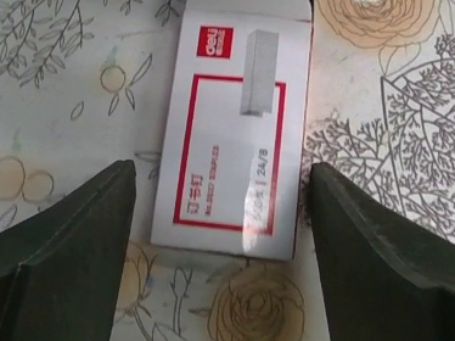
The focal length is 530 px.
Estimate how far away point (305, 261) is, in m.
0.147
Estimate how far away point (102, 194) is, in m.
0.116
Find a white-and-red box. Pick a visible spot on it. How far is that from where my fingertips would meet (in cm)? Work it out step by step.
Where the fingertips would meet: pixel (223, 171), depth: about 14.9 cm
White-and-red box: pixel (230, 160), depth: about 14.3 cm
Forward = object depth - fingertip depth = 14.3 - 14.9 = -0.6 cm
Right of the fingertips: about 0.2 cm
Down from the fingertips: about -0.4 cm
Total distance = sqrt(forward^2 + right^2 + down^2) = sqrt((-0.6)^2 + 0.2^2 + (-0.4)^2) = 0.7 cm
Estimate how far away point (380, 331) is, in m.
0.085
